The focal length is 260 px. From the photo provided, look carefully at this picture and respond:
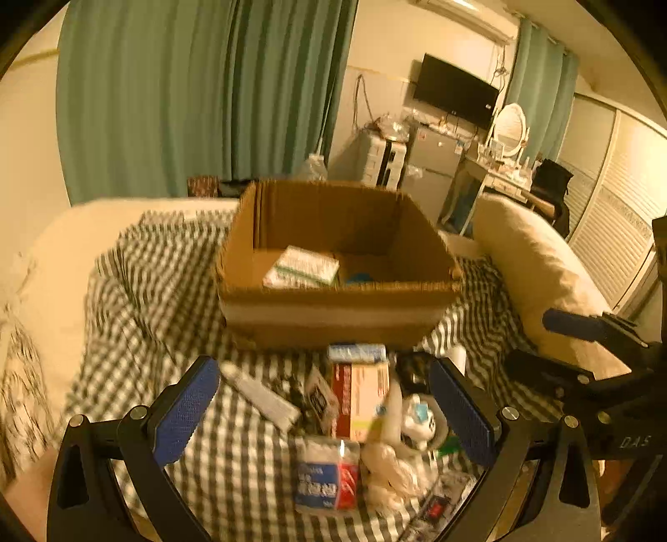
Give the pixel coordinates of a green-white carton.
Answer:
(302, 269)

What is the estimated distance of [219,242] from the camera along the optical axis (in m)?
0.45

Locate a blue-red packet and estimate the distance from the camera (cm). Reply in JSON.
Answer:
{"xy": [327, 475], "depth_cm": 21.9}

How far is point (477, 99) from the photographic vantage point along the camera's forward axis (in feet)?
4.56

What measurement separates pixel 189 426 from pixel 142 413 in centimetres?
2.0

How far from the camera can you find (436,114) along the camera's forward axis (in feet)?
5.15

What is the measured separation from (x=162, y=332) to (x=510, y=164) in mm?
2498

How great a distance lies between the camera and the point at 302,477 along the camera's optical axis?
0.714 ft

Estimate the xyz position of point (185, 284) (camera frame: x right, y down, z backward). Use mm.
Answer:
(-231, 1, -378)

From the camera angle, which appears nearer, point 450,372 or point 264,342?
point 450,372

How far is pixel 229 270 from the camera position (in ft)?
0.87

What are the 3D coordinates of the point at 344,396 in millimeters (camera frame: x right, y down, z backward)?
(23, 134, -288)

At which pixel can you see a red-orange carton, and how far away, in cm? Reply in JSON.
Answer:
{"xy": [361, 398], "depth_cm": 29.0}

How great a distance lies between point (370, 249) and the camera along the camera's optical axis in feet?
1.59

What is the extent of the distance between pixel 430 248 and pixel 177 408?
368mm

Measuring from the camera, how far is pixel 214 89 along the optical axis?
124.4 centimetres

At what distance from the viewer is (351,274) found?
0.46 m

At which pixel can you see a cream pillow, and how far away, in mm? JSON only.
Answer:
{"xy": [538, 275], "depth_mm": 347}

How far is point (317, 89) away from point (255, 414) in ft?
6.46

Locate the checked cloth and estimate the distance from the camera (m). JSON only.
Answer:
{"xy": [167, 292], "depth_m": 0.326}

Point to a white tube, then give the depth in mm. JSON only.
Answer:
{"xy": [261, 394], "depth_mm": 279}

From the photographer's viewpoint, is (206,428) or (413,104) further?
(413,104)

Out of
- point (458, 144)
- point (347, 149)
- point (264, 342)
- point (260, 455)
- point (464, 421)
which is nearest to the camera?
point (464, 421)
